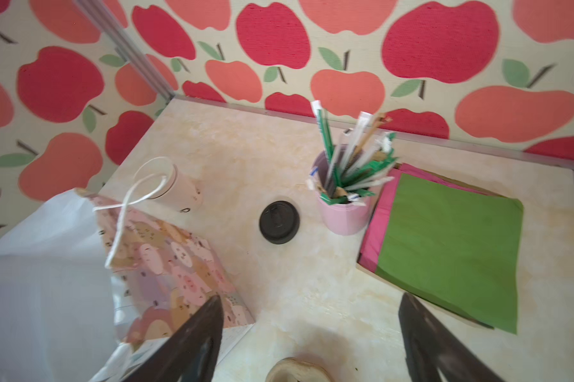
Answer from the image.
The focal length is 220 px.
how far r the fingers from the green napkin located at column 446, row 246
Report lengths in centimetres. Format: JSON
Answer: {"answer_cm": 36.3}
